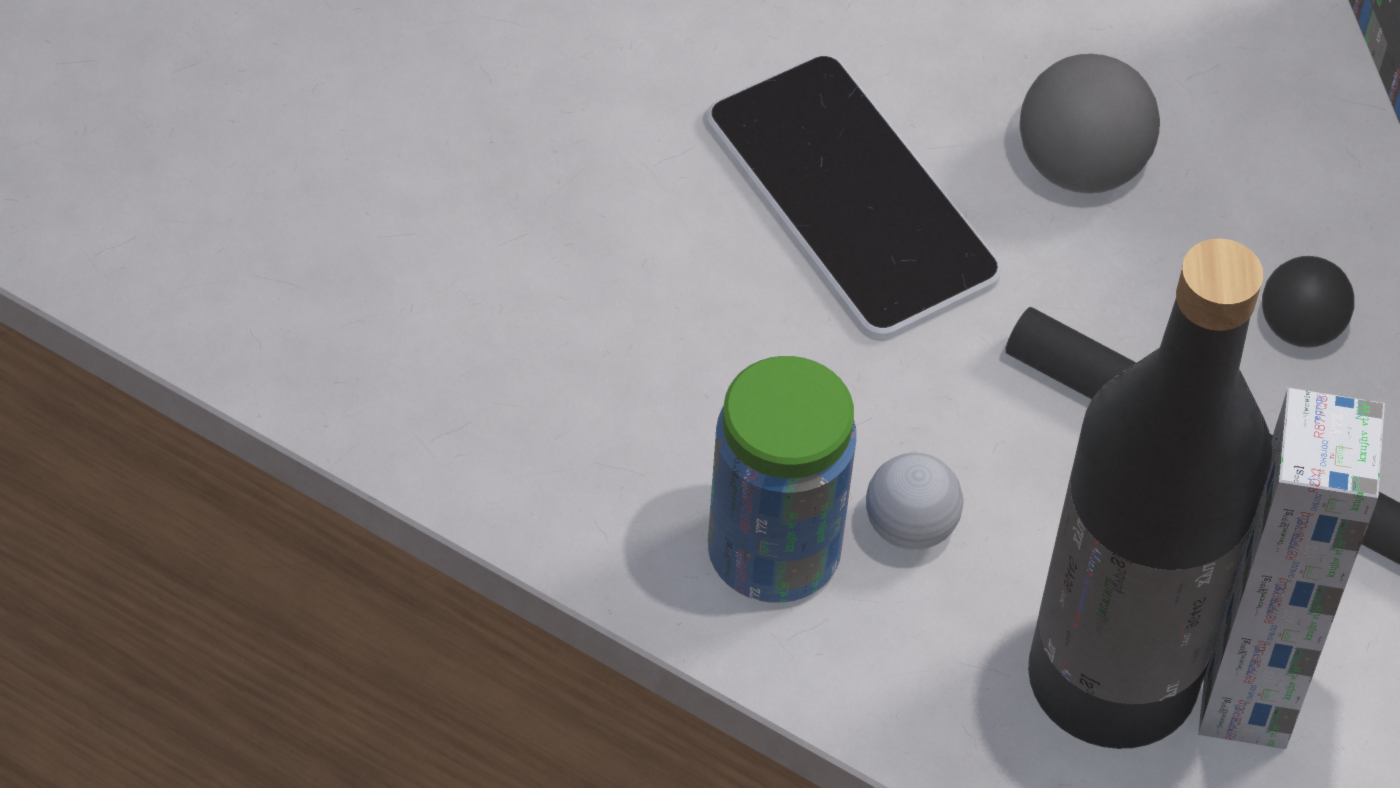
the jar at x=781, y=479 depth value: 1.50 m.
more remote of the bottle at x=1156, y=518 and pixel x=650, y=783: Pixel x=650, y=783.
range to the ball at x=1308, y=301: 1.63 m.
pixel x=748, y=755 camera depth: 2.33 m.
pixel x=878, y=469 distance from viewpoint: 1.58 m.
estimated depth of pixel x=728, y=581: 1.57 m.
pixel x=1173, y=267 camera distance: 1.69 m.
